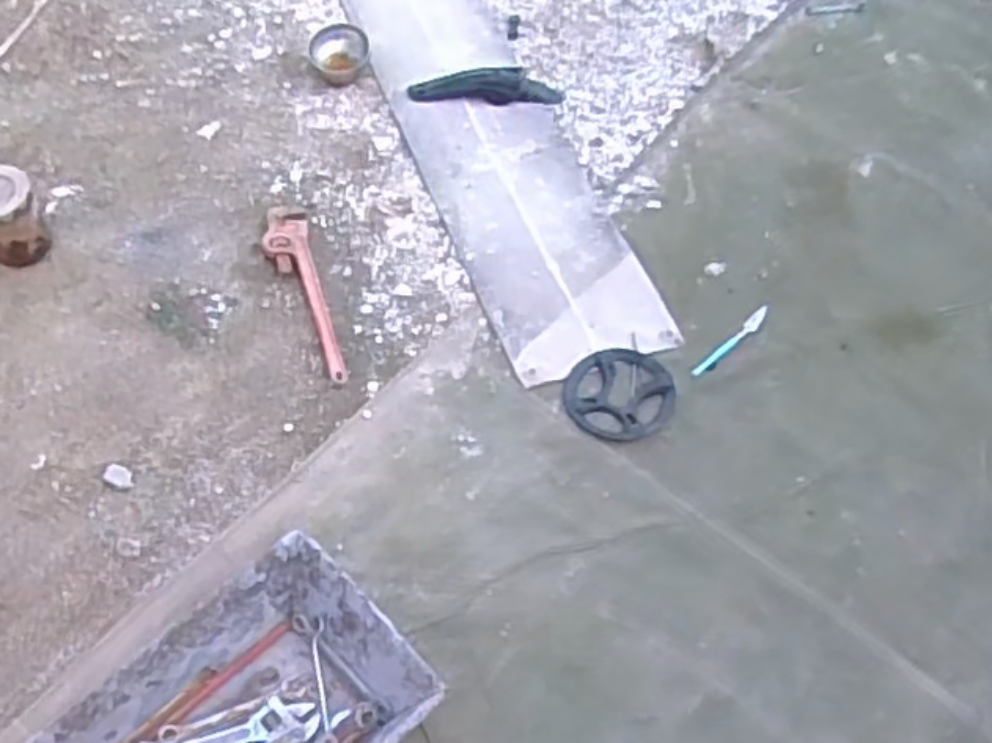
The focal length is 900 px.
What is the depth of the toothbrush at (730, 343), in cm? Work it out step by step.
Edge pixels: (692, 377), (768, 306)
Actual size across the line of sight ≈ 17.8 cm
Size in the image = √((768 - 692)² + (377 - 306)²) = 104 px
Distance from the camera = focal length × actual size / size in the image = 900 × 17.8 / 104 = 154.0 cm
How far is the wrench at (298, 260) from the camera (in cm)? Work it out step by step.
Edge pixels: (288, 206), (334, 384)
Actual size across the line of sight ≈ 32.1 cm
Size in the image = √((334 - 288)² + (384 - 206)²) = 184 px
Distance from the camera = focal length × actual size / size in the image = 900 × 32.1 / 184 = 157.0 cm
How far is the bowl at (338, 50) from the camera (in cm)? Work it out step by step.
Edge pixels: (338, 23), (338, 86)
Actual size across the line of sight ≈ 12.5 cm
Size in the image = 86 - 23 = 63 px
Distance from the camera = focal length × actual size / size in the image = 900 × 12.5 / 63 = 178.6 cm
